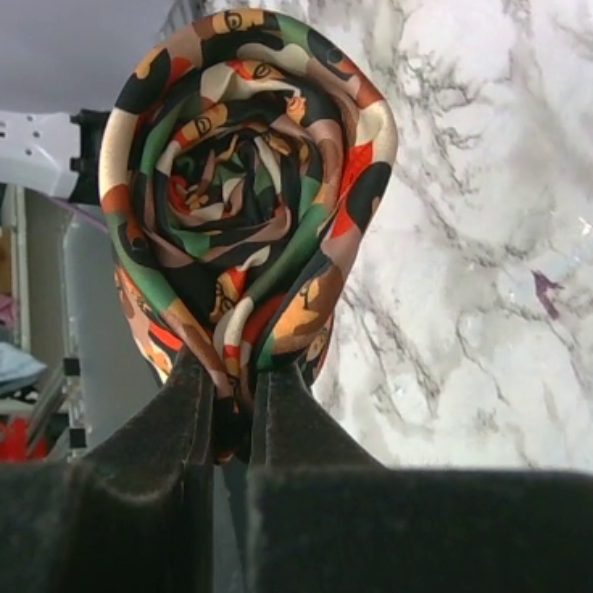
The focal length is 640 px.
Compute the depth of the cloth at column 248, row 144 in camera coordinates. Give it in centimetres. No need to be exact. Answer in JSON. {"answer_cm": 14}
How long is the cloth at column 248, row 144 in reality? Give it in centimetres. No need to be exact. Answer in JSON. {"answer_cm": 8}
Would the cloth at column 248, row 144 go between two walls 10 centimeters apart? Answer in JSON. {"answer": true}
